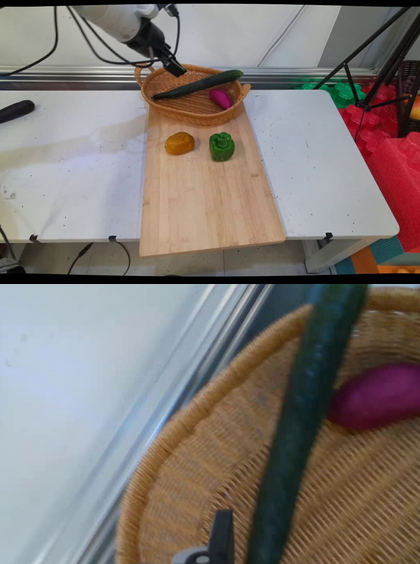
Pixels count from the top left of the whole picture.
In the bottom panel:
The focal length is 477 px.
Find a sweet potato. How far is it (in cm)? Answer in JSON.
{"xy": [399, 395], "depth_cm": 38.9}
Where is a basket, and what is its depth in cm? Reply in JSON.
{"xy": [154, 479], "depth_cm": 43.3}
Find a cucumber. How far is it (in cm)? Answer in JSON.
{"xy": [304, 408], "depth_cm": 38.5}
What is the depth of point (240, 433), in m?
0.453
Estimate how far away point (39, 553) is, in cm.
52.4
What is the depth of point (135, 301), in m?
0.565
